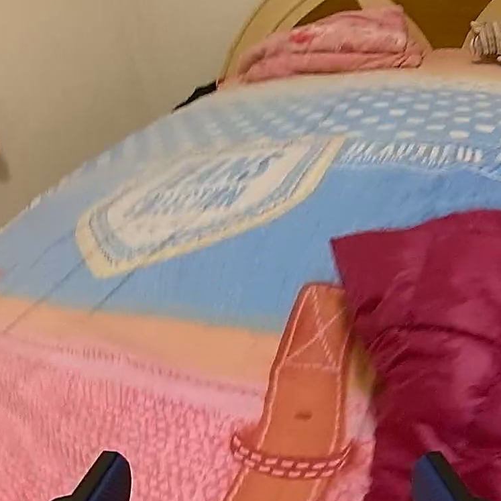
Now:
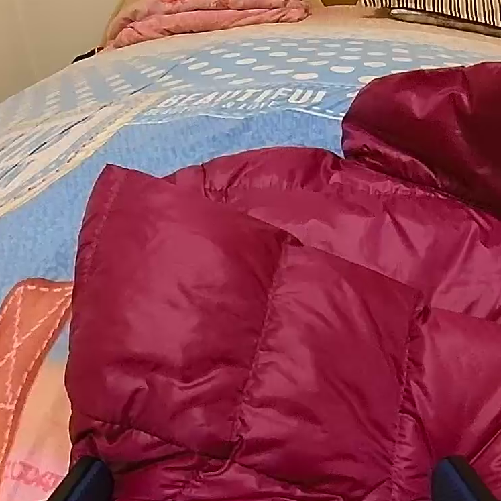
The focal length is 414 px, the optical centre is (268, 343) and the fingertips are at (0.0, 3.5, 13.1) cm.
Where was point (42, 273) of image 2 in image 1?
[324, 279]
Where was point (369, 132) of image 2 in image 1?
out of view
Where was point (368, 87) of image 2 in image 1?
out of view
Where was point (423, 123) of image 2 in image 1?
out of view
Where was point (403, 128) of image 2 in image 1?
out of view
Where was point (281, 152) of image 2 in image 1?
[487, 213]
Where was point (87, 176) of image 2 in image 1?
[324, 208]
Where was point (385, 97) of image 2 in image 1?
out of view
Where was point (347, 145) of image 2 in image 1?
out of view
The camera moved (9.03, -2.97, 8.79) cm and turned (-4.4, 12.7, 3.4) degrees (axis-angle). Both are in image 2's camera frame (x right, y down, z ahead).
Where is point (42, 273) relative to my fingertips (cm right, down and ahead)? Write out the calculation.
Match in image 1: (324, 279)
Lens distortion: too large to triangulate
Depth ≈ 19.1 cm
Right of the camera ≈ -11.8 cm
Down from the camera ≈ -3.7 cm
Offset = (right, down, depth) - fingertips = (-11.8, -3.7, 19.1) - (0.0, 3.5, 13.1) = (-11.8, -7.2, 6.0) cm
If I closed now, would that point be between the fingertips? no
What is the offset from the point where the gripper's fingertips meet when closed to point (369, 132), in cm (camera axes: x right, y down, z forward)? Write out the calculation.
Match in image 1: out of view, so can't triangulate
Depth ≈ 18.5 cm
Right of the camera ≈ 5.1 cm
Down from the camera ≈ -10.7 cm
Offset = (right, down, depth) - fingertips = (5.1, -10.7, 18.5) - (0.0, 3.5, 13.1) = (5.1, -14.2, 5.4) cm
If I closed now, would that point be between the fingertips? no
